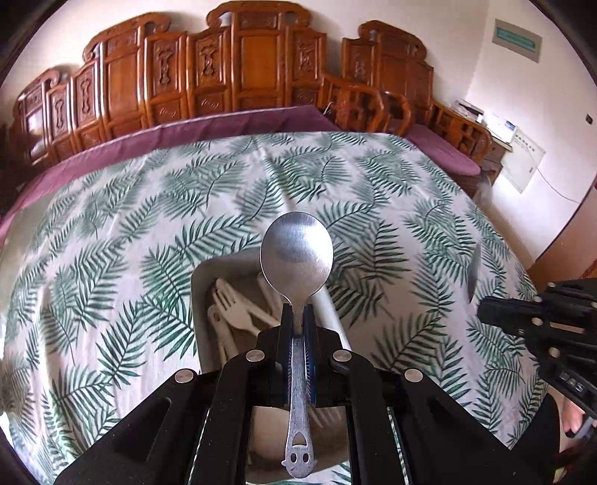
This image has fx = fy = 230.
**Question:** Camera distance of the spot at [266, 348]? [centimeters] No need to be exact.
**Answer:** I'd say 9 centimeters.

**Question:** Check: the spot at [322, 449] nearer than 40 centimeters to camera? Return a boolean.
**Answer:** true

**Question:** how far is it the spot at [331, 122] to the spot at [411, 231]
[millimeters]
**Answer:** Estimated: 808 millimeters.

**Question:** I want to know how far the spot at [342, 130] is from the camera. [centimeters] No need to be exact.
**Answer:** Looks like 86 centimeters.

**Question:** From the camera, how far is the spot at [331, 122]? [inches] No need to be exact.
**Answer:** Roughly 37 inches from the viewpoint.

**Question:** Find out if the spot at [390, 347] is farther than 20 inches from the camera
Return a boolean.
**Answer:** false

